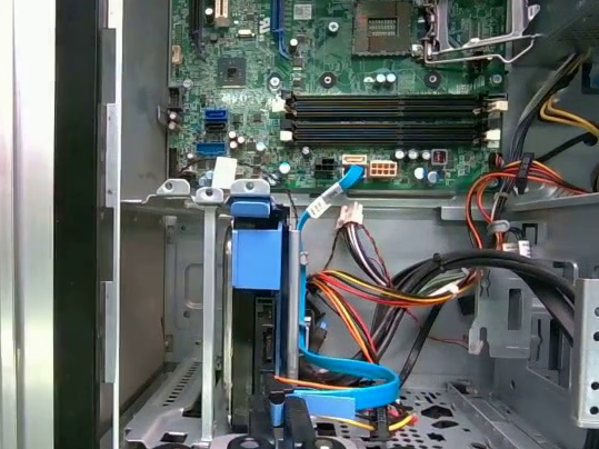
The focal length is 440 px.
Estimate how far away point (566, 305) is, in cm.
21.8
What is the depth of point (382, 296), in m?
0.273
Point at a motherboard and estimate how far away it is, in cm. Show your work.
Pixel: (303, 79)
Edges: (170, 83), (503, 83)
Size in the image = 503 - 170 = 333 px
True size ≈ 24.5 cm
Distance = focal length * true size / size in the image = 440 * 24.5 / 333 = 32.4 cm
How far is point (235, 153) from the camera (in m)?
0.336
